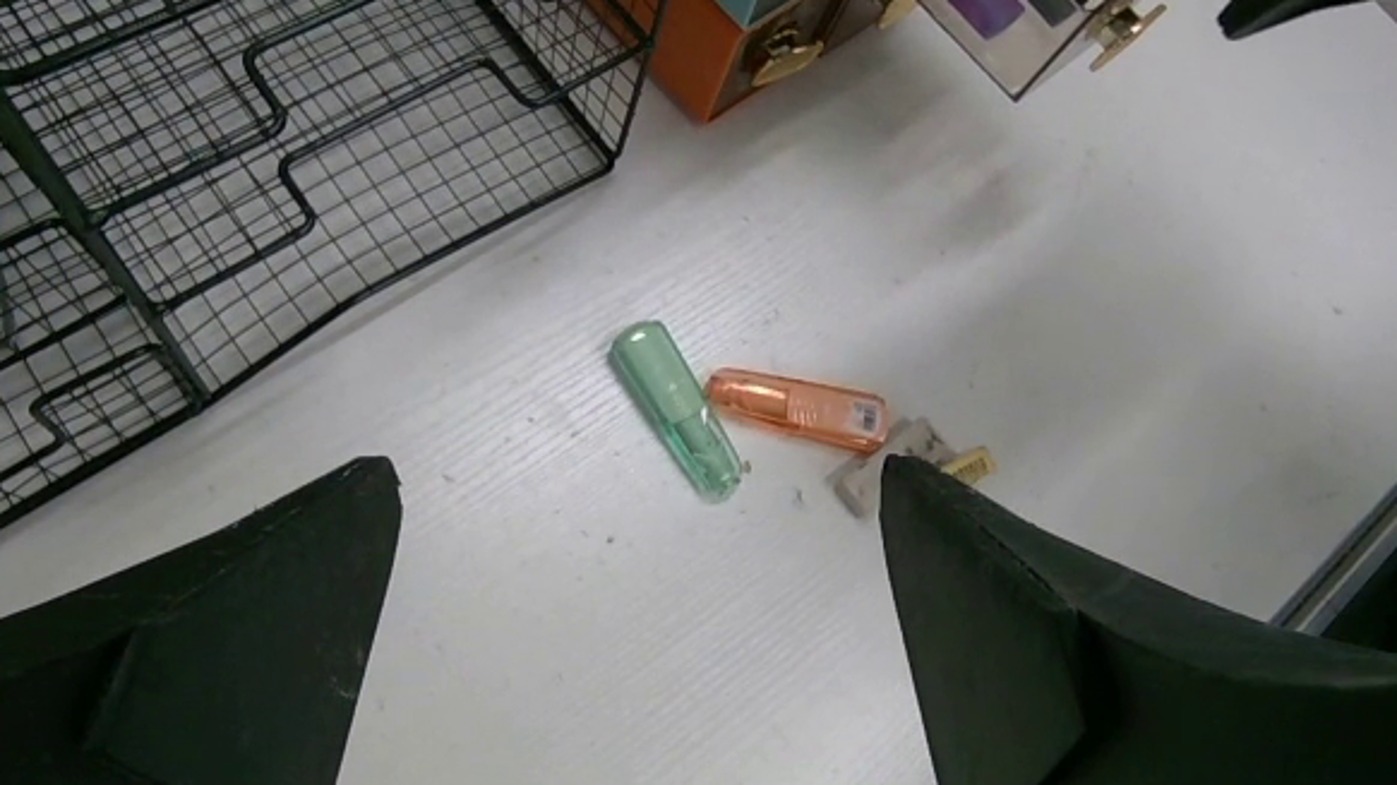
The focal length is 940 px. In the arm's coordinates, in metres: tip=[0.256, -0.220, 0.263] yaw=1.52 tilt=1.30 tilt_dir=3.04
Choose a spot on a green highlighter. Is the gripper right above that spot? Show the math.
Green highlighter: at (658, 382)
Where the gripper would land: (540, 656)
Error right in the image ≈ 0.046 m
Error up in the image ≈ 0.115 m
Image right, in the arm's axes = (cos(yaw), sin(yaw)) = (cos(1.52), sin(1.52)) = (0.051, 0.999)
Image up, in the arm's axes = (-sin(yaw), cos(yaw)) = (-0.999, 0.051)
Move = error right × image right + error up × image up = 0.046 × (0.051, 0.999) + 0.115 × (-0.999, 0.051) = (-0.113, 0.052) m
Target = tip + move = (0.256, -0.220) + (-0.113, 0.052) = (0.143, -0.168) m
Length of the move = √((-0.113)² + 0.052²) = 0.124 m
Lined up (within 0.02 m)? 0.124 ≥ 0.02, so no
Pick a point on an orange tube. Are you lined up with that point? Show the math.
Orange tube: at (824, 414)
Where the gripper would land: (540, 656)
Error right in the image ≈ 0.123 m
Error up in the image ≈ 0.106 m
Image right, in the arm's axes = (cos(yaw), sin(yaw)) = (cos(1.52), sin(1.52)) = (0.051, 0.999)
Image up, in the arm's axes = (-sin(yaw), cos(yaw)) = (-0.999, 0.051)
Move = error right × image right + error up × image up = 0.123 × (0.051, 0.999) + 0.106 × (-0.999, 0.051) = (-0.100, 0.128) m
Target = tip + move = (0.256, -0.220) + (-0.100, 0.128) = (0.156, -0.092) m
Length of the move = √((-0.100)² + 0.128²) = 0.162 m
Lined up (within 0.02 m)? 0.162 ≥ 0.02, so no
